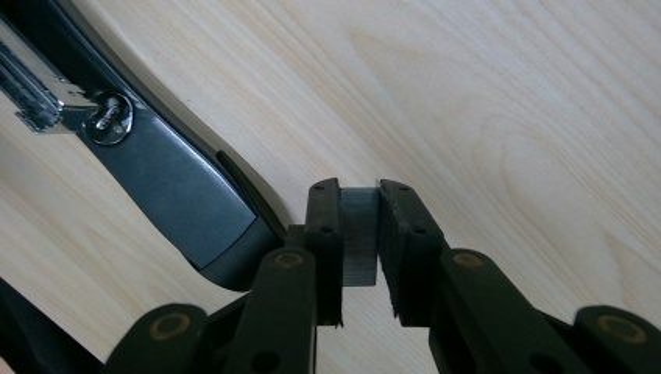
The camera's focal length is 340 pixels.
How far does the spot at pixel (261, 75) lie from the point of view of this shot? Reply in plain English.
Its depth is about 167 millimeters.
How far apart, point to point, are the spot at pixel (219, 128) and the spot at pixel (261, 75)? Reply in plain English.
Around 35 millimeters.
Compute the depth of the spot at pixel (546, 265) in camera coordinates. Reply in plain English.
That's 172 millimeters.
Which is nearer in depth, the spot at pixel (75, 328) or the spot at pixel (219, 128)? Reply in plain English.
The closer one is the spot at pixel (219, 128).
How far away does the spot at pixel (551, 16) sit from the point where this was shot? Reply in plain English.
About 150 millimeters.
